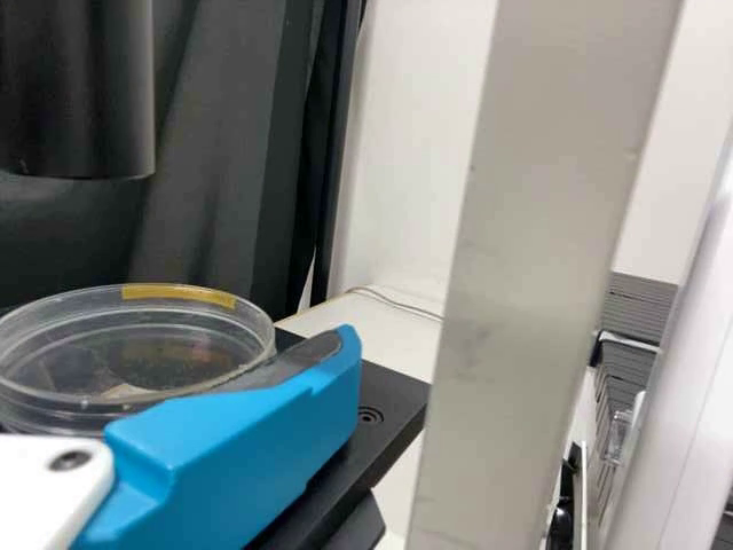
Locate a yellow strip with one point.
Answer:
(179, 293)

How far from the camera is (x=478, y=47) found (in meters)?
0.707

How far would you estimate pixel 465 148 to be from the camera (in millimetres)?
759

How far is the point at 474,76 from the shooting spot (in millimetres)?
721
